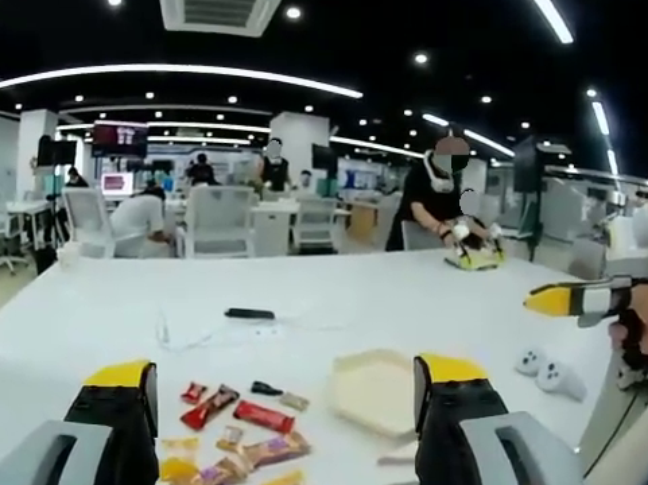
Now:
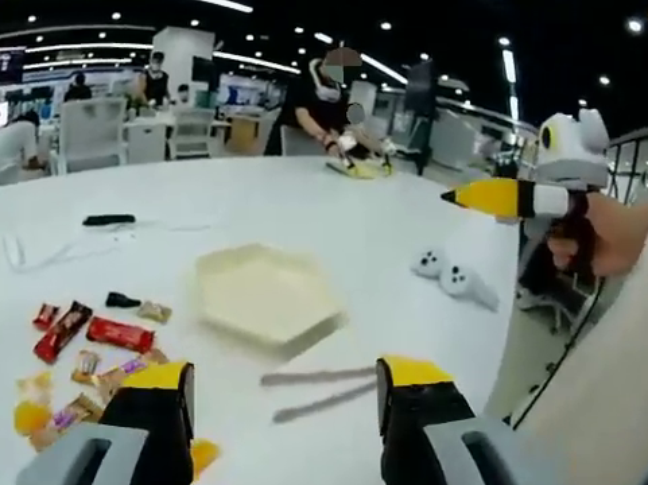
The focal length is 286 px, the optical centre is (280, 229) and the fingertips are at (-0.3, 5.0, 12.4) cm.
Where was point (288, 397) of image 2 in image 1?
[396, 475]
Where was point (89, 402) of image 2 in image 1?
[232, 464]
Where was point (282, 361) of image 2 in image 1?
[394, 448]
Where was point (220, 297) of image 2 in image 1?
[349, 392]
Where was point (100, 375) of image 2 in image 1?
[245, 446]
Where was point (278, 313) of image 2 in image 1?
[395, 408]
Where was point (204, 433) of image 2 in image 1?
out of view
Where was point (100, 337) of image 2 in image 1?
[246, 417]
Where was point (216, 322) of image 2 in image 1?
[345, 413]
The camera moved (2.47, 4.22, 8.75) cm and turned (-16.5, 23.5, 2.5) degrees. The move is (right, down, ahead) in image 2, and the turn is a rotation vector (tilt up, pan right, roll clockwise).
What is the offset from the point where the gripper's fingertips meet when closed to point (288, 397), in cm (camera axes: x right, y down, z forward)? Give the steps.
In image 1: (396, 475)
Lens distortion: too large to triangulate
Depth by eye ≈ 25.1 cm
Right of the camera ≈ 0.8 cm
Down from the camera ≈ 16.9 cm
Offset = (right, down, depth) - fingertips = (0.8, 16.9, 25.1) - (-0.3, 5.0, 12.4) = (1.1, 11.9, 12.7) cm
Would the fingertips close on that exact spot? no
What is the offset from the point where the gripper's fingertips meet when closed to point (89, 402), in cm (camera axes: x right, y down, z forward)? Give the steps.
In image 1: (232, 464)
Lens distortion: too large to triangulate
Depth by eye ≈ 18.4 cm
Right of the camera ≈ -17.6 cm
Down from the camera ≈ 16.0 cm
Offset = (right, down, depth) - fingertips = (-17.6, 16.0, 18.4) - (-0.3, 5.0, 12.4) = (-17.3, 11.0, 6.0) cm
Would the fingertips close on that exact spot? no
